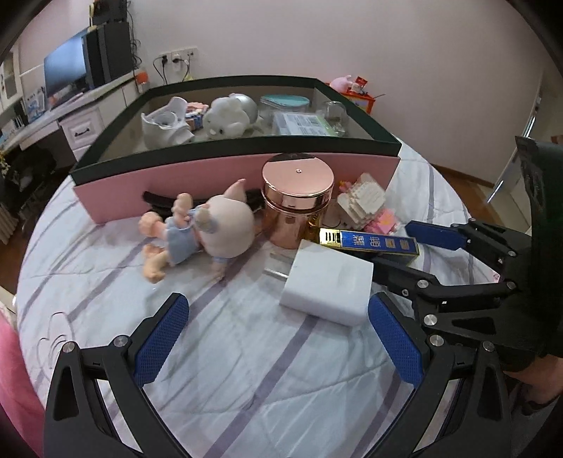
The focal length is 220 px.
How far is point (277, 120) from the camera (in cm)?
20.4
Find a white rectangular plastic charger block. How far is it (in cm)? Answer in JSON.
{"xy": [329, 282], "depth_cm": 11.5}
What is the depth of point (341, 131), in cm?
23.3
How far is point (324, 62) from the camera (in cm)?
100.2
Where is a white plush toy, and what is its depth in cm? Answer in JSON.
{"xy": [225, 117], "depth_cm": 19.9}
